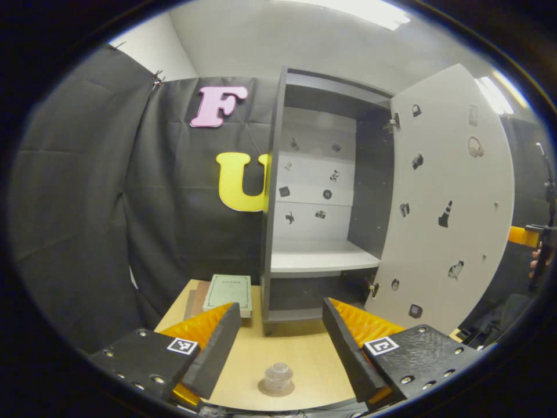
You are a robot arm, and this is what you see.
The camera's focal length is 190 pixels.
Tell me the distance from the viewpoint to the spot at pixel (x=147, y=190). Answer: 0.77 m
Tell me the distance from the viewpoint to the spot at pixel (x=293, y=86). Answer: 0.43 m
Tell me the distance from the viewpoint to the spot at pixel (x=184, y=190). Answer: 0.82 m
